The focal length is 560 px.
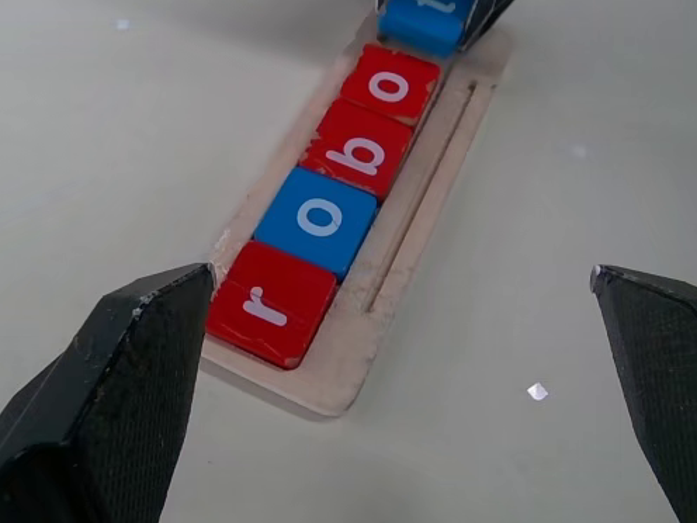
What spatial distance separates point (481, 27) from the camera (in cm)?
20.5

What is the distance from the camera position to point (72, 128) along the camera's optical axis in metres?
0.196

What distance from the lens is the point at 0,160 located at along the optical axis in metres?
0.188

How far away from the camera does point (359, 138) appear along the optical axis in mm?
194

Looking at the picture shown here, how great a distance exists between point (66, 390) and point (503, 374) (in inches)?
5.28

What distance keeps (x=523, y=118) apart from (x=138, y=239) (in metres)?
0.149

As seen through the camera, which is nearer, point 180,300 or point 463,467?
point 180,300

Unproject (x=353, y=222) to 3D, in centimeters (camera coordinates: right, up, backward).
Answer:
(0.2, 1.3, -18.0)

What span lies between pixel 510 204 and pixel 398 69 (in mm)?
67

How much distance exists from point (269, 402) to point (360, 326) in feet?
0.114

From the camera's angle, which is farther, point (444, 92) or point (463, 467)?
point (444, 92)

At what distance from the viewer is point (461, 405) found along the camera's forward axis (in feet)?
0.539

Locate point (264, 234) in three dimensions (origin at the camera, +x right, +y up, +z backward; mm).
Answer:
(-26, 9, -176)

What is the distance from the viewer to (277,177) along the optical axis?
0.627 ft

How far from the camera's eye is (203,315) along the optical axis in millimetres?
97

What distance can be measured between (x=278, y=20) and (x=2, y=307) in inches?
5.88

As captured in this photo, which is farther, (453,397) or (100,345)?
(453,397)

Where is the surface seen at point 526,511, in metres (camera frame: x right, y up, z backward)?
(0.048, -0.068, -0.151)

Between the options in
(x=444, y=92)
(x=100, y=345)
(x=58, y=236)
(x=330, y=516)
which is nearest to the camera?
(x=100, y=345)

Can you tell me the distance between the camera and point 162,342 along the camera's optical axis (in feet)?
0.256

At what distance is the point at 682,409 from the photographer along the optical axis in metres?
0.074

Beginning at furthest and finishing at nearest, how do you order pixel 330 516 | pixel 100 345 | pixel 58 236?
pixel 58 236 > pixel 330 516 > pixel 100 345

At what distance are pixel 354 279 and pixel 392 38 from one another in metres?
0.101
